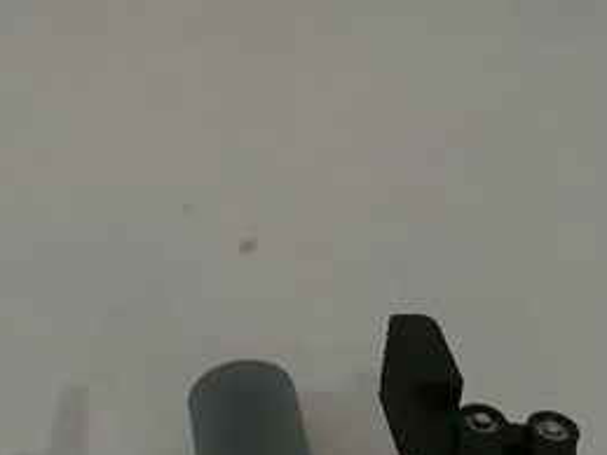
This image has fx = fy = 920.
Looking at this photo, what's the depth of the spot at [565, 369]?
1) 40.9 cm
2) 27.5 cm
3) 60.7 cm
2
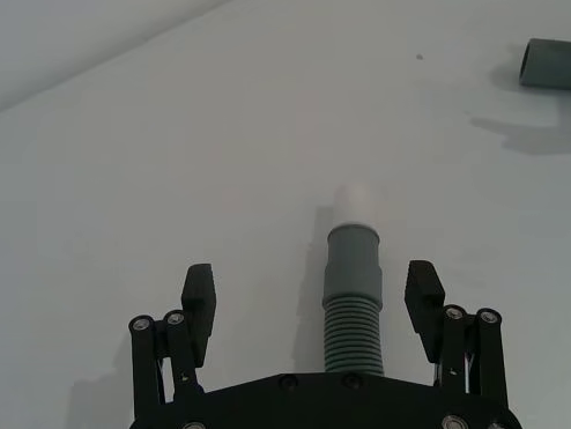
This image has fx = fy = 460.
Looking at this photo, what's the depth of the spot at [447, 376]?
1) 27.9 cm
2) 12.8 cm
2
